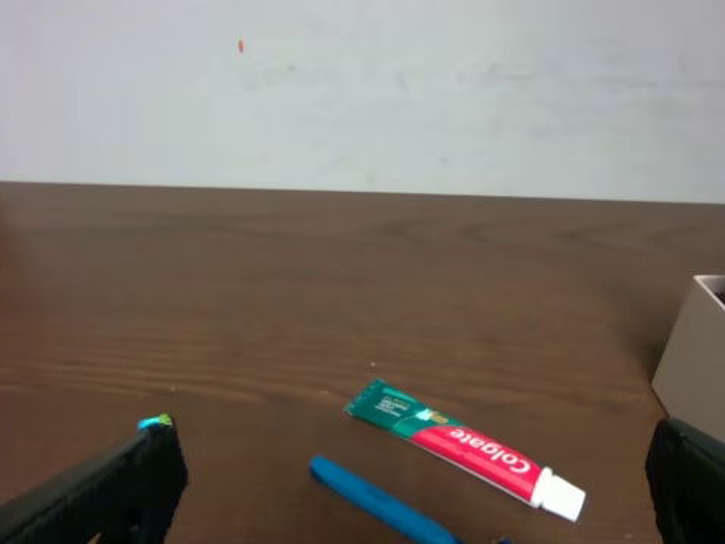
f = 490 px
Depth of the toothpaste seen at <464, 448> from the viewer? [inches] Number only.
10.7
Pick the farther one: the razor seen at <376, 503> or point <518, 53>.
point <518, 53>
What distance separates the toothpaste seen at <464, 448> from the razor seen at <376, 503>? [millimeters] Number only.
58
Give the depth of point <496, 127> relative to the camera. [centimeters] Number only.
55.8
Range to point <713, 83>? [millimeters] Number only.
502
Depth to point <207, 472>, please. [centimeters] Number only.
28.6
